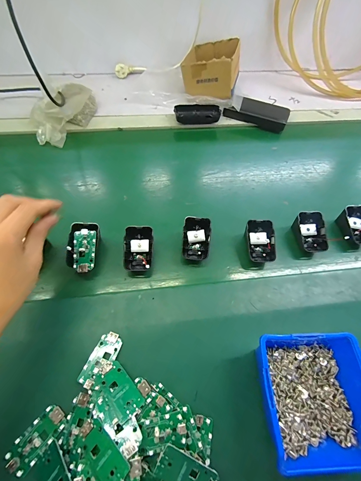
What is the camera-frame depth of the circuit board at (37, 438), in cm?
24.5
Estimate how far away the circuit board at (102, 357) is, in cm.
28.0
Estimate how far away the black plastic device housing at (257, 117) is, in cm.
56.8
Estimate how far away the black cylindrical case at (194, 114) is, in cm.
56.0
